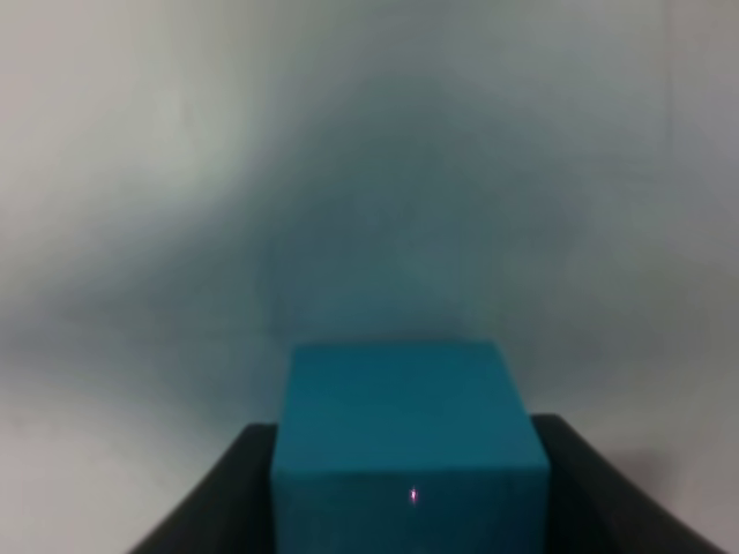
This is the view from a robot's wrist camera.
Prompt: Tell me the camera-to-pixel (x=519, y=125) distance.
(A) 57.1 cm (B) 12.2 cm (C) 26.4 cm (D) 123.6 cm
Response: (B)

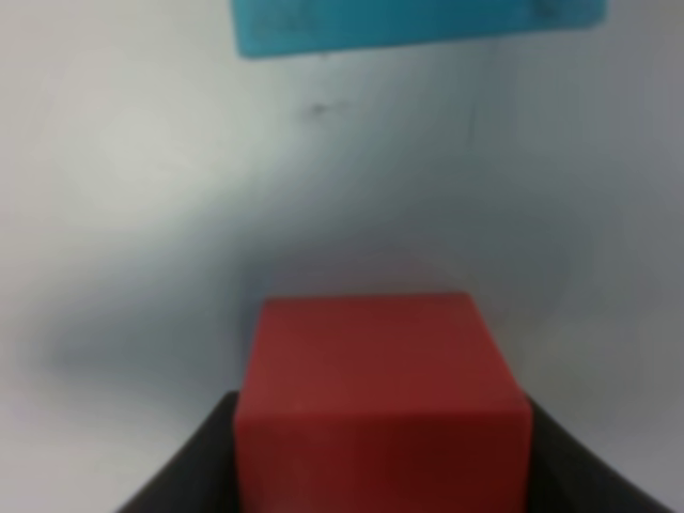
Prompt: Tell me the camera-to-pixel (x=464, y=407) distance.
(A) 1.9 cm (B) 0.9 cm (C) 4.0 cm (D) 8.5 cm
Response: (D)

